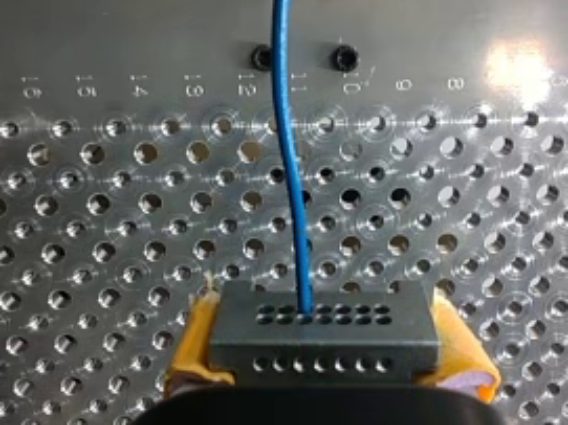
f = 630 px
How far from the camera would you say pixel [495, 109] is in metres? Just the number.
0.244
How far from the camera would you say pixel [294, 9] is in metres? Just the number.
0.234
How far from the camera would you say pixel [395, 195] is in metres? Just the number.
0.260
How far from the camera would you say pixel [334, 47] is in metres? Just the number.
0.238
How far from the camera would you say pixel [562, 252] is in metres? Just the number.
0.259
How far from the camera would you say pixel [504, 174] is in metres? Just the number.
0.251
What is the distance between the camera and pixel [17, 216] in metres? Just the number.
0.256
